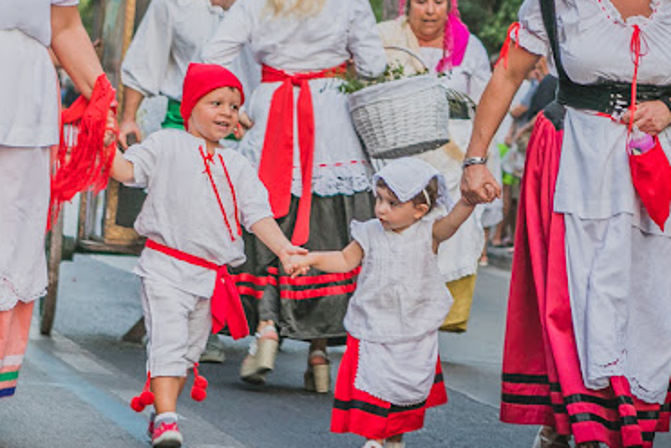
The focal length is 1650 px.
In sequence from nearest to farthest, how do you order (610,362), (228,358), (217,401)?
(610,362), (217,401), (228,358)

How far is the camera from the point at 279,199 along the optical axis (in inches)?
313

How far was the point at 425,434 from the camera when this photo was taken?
270 inches

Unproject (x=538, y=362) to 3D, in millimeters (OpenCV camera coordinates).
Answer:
(722, 493, 5938)

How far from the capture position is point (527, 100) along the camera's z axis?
1699 centimetres

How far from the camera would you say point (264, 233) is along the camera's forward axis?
6126 mm

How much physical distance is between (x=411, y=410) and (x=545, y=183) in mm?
962

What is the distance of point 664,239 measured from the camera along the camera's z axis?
228 inches

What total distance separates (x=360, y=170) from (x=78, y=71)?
2.22 meters

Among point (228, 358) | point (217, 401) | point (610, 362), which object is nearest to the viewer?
point (610, 362)

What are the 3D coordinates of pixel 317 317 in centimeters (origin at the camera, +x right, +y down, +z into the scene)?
(-9, 44, 789)

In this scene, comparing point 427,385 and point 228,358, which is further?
point 228,358

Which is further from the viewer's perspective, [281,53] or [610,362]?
[281,53]

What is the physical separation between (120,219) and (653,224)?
14.2 feet

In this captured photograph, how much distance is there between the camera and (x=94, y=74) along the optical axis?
610cm

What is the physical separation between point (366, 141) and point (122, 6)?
2.83 metres

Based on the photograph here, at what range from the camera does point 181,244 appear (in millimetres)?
5979

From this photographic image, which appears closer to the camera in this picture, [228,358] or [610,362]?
[610,362]

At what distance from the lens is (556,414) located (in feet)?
18.7

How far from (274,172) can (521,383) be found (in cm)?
238

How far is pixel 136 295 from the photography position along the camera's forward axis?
11831mm

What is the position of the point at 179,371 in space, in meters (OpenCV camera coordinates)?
(-0.55, 0.52, 5.90)

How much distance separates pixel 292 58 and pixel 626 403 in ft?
9.84
